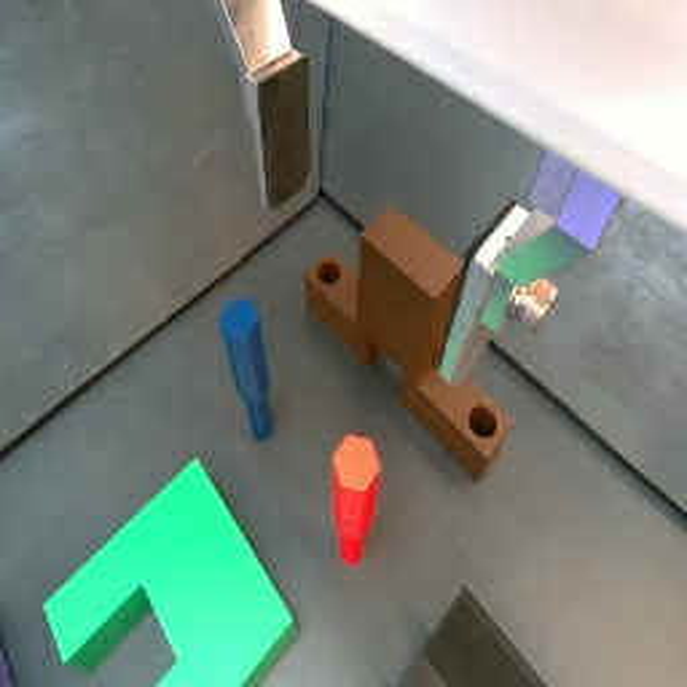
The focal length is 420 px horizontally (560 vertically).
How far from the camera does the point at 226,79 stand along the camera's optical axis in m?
0.373

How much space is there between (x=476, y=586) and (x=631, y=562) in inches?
4.13

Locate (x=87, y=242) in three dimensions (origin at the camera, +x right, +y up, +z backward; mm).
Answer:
(-191, 60, -320)

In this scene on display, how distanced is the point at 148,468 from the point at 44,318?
0.380ft

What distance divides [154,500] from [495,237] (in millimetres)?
233

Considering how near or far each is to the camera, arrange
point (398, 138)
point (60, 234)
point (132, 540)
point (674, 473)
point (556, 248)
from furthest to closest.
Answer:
point (398, 138)
point (60, 234)
point (674, 473)
point (132, 540)
point (556, 248)

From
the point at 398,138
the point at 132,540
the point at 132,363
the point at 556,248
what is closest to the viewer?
the point at 556,248

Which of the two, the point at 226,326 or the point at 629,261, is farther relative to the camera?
the point at 629,261

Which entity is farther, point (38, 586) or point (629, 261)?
point (629, 261)

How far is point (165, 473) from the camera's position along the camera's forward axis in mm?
300

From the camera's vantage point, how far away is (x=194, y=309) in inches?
14.51

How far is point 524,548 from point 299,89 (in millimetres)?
251

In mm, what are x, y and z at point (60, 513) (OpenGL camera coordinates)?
(-189, -86, -286)

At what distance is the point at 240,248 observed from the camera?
1.270 feet

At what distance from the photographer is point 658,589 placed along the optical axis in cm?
26.4

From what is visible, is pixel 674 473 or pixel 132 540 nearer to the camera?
pixel 132 540

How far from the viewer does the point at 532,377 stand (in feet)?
1.085

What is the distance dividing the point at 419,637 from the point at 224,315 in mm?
185

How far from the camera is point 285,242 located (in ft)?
1.338

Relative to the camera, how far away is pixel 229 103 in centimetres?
37.5

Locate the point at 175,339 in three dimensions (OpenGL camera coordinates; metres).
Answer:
(-0.135, 0.004, -0.354)

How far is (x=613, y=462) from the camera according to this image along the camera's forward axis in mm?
304

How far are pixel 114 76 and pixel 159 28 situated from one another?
5.0 cm
